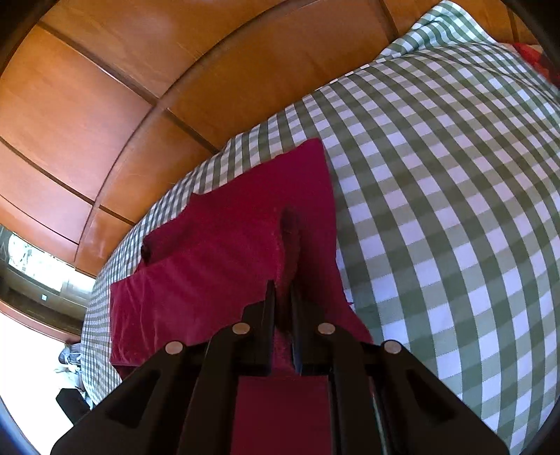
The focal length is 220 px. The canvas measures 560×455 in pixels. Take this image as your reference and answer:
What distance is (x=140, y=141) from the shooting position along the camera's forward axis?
1.070ft

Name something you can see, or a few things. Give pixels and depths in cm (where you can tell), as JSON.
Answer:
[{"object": "checked cover", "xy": [455, 174], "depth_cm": 12.0}, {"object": "red patterned cloth", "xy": [535, 56]}]

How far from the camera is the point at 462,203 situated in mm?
110

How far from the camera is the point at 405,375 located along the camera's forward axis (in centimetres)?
4.9

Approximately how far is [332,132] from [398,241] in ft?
0.440

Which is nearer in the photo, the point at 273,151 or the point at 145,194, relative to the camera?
the point at 273,151

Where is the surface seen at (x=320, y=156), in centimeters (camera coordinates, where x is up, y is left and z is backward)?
(7.2, -3.8, -18.6)

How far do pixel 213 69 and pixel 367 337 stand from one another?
0.367 m

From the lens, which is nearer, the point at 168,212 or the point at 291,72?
the point at 291,72

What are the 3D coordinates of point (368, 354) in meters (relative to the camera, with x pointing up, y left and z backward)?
(-0.044, -0.033, -0.067)

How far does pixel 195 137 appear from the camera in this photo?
0.344 meters

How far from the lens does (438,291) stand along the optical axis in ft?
0.333

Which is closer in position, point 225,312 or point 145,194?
point 225,312

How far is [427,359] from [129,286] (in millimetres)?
354

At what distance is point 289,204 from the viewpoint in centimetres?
17.3

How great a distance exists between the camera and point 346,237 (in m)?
0.152

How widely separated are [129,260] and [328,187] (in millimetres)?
466

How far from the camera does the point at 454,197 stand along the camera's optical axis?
0.115 metres
